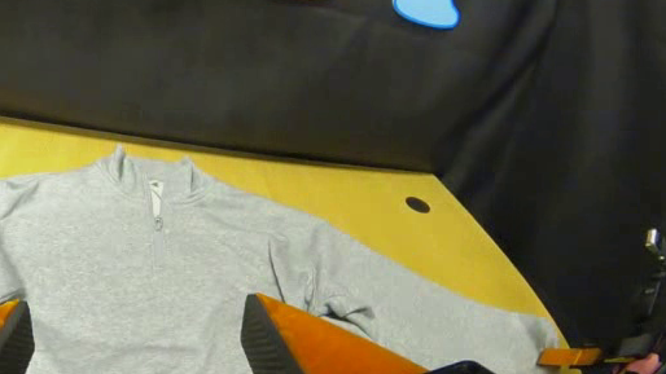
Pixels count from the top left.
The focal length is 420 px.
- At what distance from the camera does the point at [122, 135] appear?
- 24.2 inches
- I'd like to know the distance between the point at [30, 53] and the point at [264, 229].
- 18.0 inches
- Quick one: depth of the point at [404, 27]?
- 26.1 inches
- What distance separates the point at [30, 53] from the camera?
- 17.8 inches
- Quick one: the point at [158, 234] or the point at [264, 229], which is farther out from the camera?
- the point at [264, 229]
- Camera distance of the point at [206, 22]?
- 21.1 inches
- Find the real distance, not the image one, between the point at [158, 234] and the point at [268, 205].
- 7.1 inches
